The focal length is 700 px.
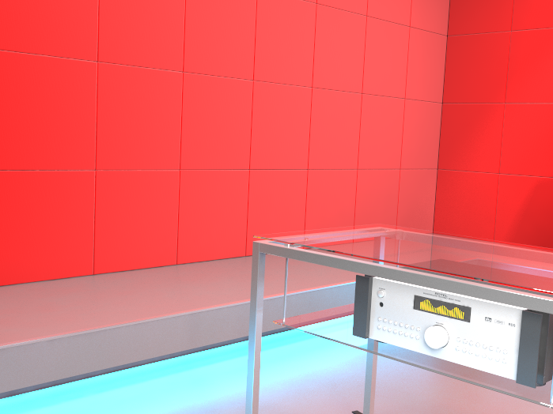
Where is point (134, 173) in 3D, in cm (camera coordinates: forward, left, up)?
(342, 69, 16)

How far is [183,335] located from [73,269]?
81cm

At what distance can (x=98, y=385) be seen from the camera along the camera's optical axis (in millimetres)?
2565

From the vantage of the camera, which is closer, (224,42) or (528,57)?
(224,42)

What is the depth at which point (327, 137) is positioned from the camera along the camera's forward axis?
175 inches

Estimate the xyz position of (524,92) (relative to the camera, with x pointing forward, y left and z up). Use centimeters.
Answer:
(492, -172, 80)

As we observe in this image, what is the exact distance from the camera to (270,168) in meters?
4.10

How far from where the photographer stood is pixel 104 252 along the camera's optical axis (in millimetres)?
3339

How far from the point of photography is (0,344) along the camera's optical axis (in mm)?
2182

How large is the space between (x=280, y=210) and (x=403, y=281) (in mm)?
2727

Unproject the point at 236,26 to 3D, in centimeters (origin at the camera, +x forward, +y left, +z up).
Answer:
(380, 21, 98)

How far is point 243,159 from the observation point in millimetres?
3935

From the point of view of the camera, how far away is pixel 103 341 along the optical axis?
8.01 feet

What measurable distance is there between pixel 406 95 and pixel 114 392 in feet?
10.7

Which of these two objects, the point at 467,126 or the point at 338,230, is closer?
the point at 338,230

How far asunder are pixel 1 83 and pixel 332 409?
1870 millimetres

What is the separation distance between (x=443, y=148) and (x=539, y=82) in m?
0.84

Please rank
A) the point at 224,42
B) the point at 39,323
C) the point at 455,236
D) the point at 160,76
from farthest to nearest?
the point at 224,42, the point at 160,76, the point at 39,323, the point at 455,236

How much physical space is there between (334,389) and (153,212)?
4.50 ft

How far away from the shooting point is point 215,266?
368 centimetres

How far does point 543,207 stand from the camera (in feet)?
15.9

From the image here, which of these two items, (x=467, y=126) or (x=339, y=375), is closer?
(x=339, y=375)

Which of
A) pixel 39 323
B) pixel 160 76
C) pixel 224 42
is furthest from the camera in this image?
pixel 224 42
